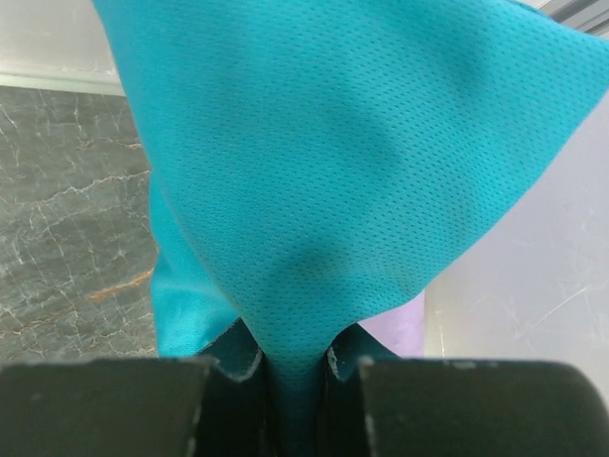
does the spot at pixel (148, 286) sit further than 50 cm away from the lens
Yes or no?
no
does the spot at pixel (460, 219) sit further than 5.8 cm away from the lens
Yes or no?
yes
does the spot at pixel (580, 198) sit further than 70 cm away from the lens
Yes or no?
no
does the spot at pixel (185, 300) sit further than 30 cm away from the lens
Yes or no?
no
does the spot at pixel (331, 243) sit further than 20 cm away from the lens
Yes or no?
no
